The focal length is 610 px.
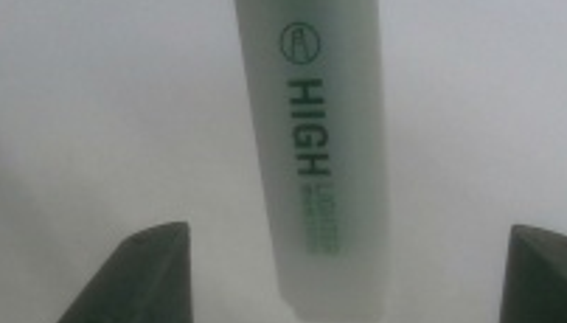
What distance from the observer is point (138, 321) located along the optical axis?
0.233ft

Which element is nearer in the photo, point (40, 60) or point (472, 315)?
point (472, 315)

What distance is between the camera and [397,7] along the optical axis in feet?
1.06

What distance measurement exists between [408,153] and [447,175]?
0.059ft

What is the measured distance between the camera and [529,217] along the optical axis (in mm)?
210

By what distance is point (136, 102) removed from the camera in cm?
25.2

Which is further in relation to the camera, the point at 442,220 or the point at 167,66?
the point at 167,66

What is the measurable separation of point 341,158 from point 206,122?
0.14 meters

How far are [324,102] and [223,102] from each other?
14.7 cm

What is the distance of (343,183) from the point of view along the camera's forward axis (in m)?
0.12

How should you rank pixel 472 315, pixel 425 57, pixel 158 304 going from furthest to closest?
pixel 425 57
pixel 472 315
pixel 158 304

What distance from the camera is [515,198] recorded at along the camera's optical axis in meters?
0.22

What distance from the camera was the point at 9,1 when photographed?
0.31 meters

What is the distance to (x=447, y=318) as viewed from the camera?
176 millimetres

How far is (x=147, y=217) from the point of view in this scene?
203 mm

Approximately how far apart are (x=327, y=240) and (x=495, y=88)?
6.89 inches

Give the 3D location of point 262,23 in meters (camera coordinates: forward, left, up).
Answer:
(0.106, 0.003, 0.023)

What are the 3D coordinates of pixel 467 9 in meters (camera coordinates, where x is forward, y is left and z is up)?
(0.324, -0.095, 0.078)

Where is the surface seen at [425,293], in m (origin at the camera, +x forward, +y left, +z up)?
(0.183, -0.043, -0.040)

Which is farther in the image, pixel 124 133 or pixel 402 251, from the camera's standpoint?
pixel 124 133

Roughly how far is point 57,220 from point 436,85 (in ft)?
0.54

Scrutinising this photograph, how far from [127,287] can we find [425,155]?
0.17 metres

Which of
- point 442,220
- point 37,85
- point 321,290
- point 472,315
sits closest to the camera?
point 321,290
